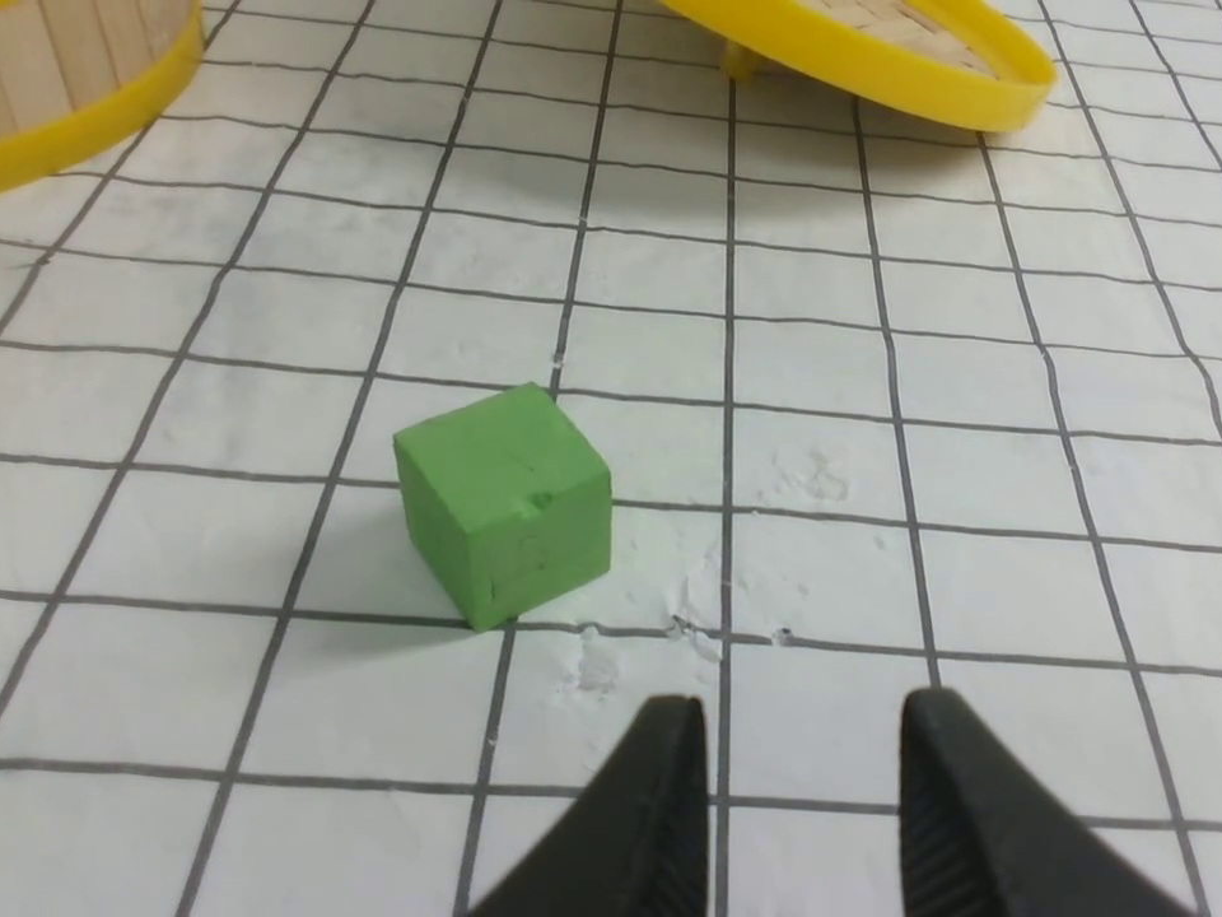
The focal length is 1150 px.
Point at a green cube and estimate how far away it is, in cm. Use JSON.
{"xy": [502, 469], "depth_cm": 24.0}
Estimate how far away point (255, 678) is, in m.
0.239
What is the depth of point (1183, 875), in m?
0.231
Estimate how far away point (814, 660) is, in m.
0.258
